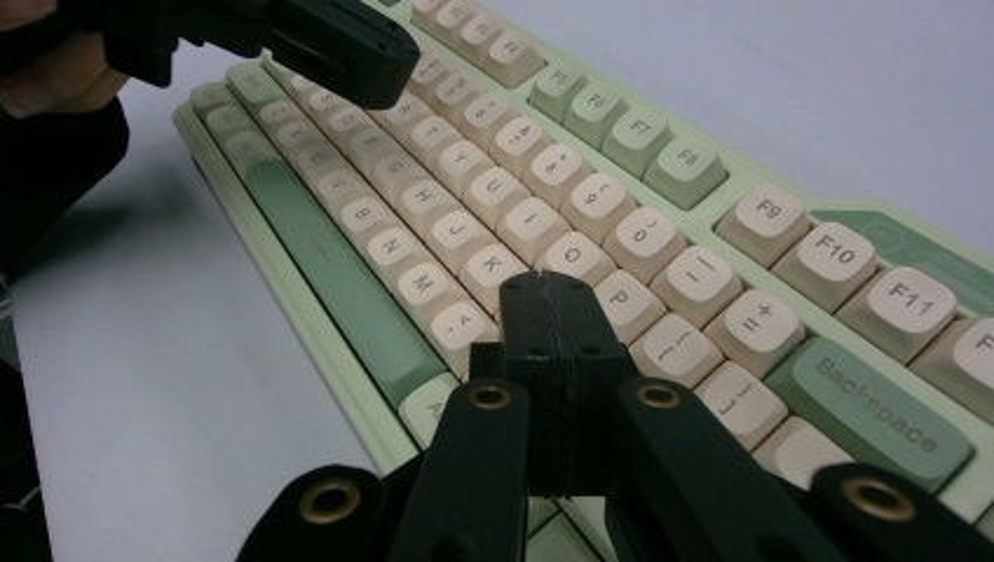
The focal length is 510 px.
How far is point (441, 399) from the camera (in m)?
0.131
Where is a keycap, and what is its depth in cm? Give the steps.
Position in the image: (889, 429)
Endpoints: (845, 448), (892, 384)
Apparent span = √((892 − 845)² + (448 − 384)²) = 79 px
True span ≈ 1.8 cm
Depth = focal length × true span ÷ apparent span = 510 × 1.8 ÷ 79 = 11.6 cm
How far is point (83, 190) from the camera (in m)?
0.197
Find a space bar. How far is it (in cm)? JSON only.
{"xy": [399, 357], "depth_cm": 13.8}
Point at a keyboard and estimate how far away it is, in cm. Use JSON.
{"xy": [795, 300], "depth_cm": 13.2}
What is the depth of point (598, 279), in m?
0.146
